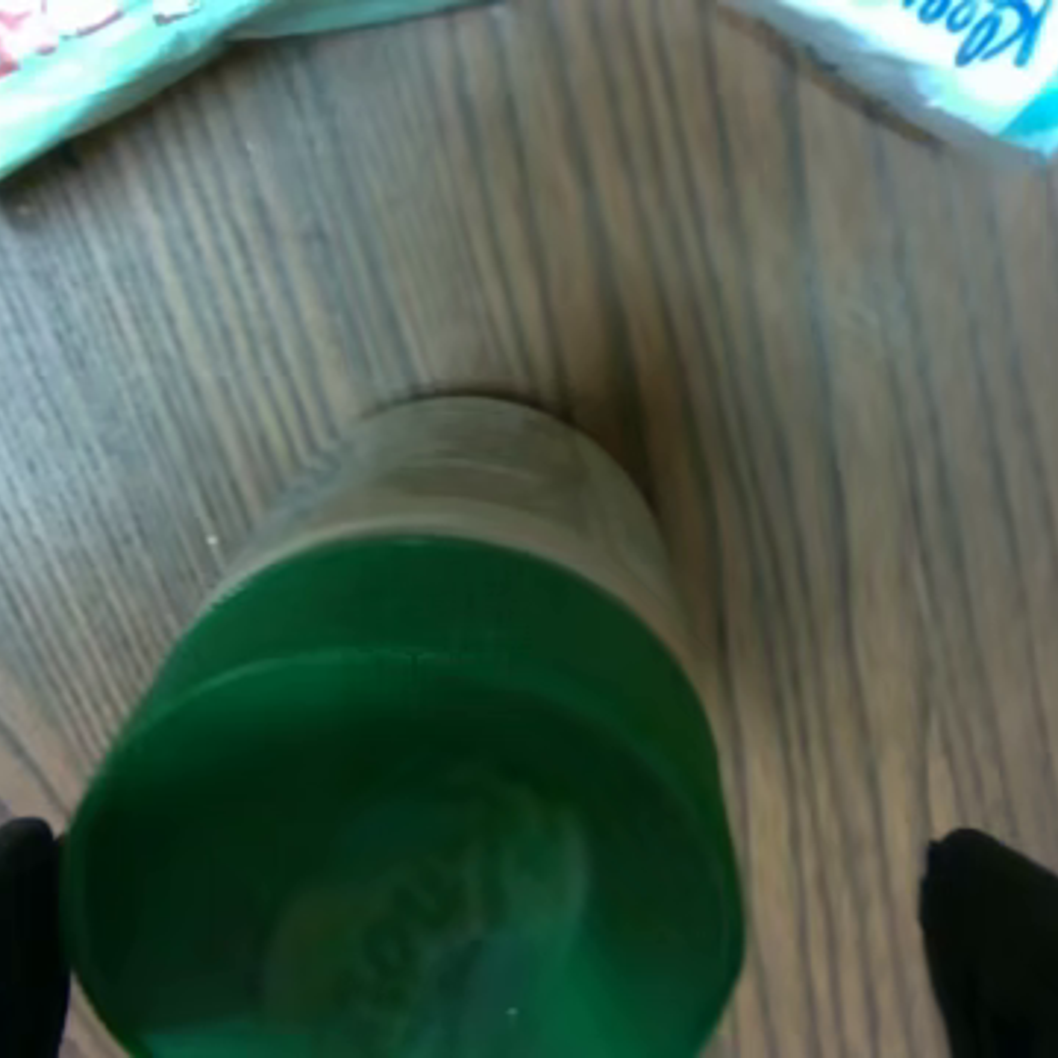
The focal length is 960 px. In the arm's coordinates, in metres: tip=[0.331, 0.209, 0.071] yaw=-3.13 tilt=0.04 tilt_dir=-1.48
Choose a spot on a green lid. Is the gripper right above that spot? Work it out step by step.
Green lid: at (401, 868)
Where the gripper would land: (518, 875)
Error right in the image ≈ -0.010 m
Error up in the image ≈ 0.008 m
Image right, in the arm's axes = (cos(yaw), sin(yaw)) = (cos(-3.13), sin(-3.13)) = (-1.000, -0.012)
Image up, in the arm's axes = (-sin(yaw), cos(yaw)) = (0.012, -1.000)
Move = error right * image right + error up * image up = -0.010 * (-1.000, -0.012) + 0.008 * (0.012, -1.000) = (0.010, -0.008) m
Target = tip + move = (0.331, 0.209) + (0.010, -0.008) = (0.341, 0.201) m
Length of the move = sqrt(0.010^2 + (-0.008)^2) = 0.013 m
Lined up (within 0.02 m)? 0.013 < 0.02, so yes
